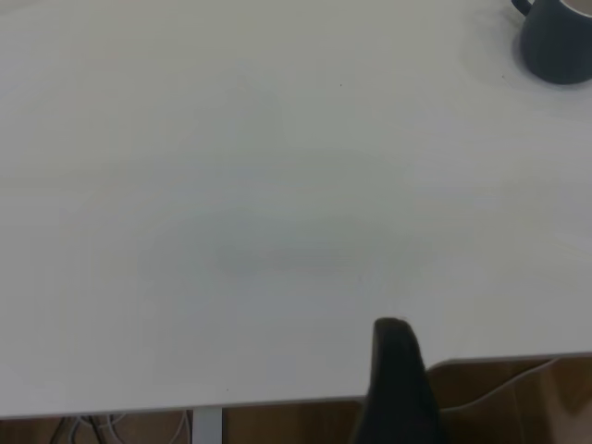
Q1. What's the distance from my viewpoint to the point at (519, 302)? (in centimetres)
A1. 48.0 centimetres

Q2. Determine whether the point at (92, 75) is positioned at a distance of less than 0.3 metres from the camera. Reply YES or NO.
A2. NO

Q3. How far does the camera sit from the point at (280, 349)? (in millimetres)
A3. 466 millimetres

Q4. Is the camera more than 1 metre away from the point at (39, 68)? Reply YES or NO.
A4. NO

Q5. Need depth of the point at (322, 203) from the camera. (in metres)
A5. 0.523 metres

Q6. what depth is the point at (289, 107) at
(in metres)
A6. 0.569 metres

